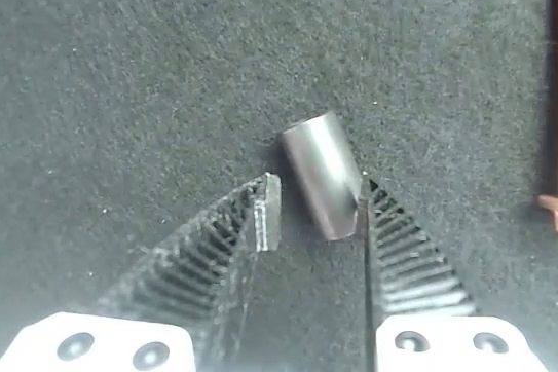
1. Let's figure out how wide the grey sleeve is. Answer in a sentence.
It measures about 18 mm.
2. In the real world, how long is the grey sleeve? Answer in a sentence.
I make the grey sleeve about 37 mm.
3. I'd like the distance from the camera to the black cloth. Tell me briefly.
Looks like 170 mm.
